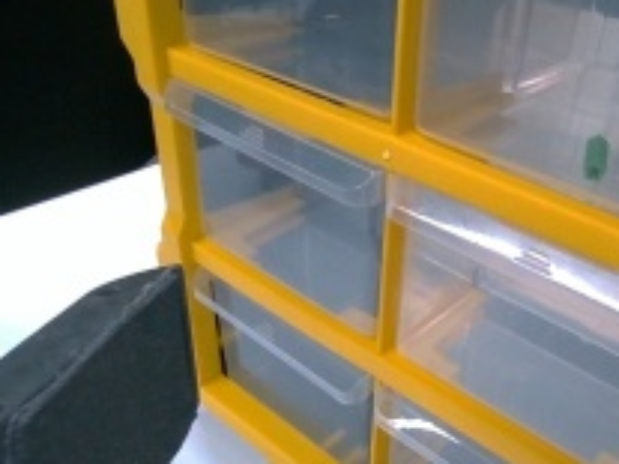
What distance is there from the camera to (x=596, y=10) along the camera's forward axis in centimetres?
15.1

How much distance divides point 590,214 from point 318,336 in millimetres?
144

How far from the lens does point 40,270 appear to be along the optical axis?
1.707 ft

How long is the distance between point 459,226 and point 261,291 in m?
0.13

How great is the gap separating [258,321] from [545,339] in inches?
5.85

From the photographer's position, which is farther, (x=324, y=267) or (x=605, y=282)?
(x=324, y=267)

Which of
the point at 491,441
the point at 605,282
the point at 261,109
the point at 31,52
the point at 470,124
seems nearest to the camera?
the point at 605,282

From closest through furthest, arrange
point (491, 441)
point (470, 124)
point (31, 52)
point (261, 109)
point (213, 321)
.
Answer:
point (470, 124) → point (491, 441) → point (261, 109) → point (213, 321) → point (31, 52)

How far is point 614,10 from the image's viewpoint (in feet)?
0.48

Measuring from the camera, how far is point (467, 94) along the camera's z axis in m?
0.19

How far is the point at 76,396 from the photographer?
0.239 feet

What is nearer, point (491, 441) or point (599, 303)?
point (599, 303)

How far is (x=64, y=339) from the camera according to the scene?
7.9 centimetres

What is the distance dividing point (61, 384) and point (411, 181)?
15.4 centimetres

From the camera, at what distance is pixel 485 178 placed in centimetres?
18.8

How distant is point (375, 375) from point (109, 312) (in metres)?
0.19

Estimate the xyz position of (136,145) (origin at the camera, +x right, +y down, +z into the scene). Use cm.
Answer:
(-33.3, -17.1, 137.9)

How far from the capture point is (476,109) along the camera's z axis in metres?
0.19

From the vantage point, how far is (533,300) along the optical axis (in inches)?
7.72

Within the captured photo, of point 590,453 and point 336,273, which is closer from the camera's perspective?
point 590,453

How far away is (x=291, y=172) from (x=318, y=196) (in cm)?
1.9

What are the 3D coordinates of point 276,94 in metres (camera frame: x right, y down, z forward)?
(-0.011, -0.050, 0.245)

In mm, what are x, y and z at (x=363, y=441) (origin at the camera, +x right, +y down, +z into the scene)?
(26, 98, 300)
